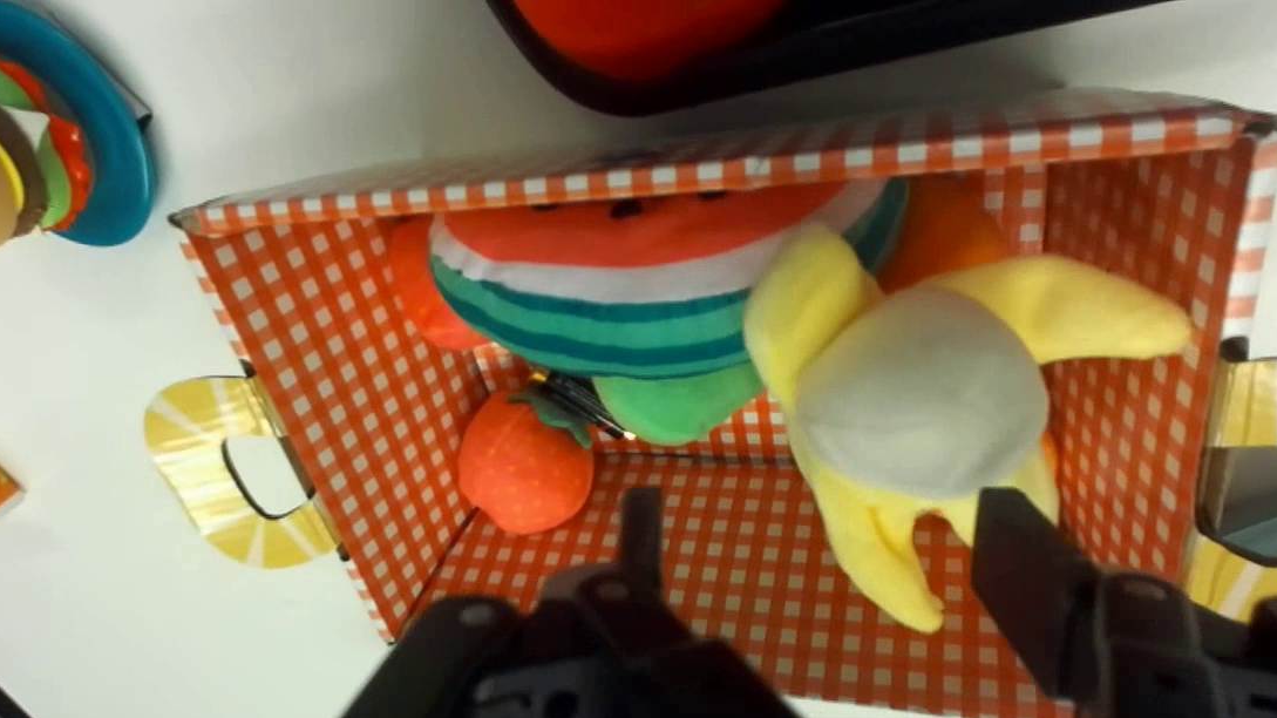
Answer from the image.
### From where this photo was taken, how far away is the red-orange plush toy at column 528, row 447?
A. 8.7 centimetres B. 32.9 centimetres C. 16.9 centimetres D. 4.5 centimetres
B. 32.9 centimetres

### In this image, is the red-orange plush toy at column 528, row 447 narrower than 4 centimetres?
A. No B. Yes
A. No

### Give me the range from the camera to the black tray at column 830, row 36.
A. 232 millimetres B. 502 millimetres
A. 232 millimetres

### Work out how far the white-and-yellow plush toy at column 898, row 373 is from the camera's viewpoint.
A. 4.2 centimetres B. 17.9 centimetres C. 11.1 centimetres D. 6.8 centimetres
B. 17.9 centimetres

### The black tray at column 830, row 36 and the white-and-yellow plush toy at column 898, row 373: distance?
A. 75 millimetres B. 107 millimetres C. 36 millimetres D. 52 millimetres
B. 107 millimetres

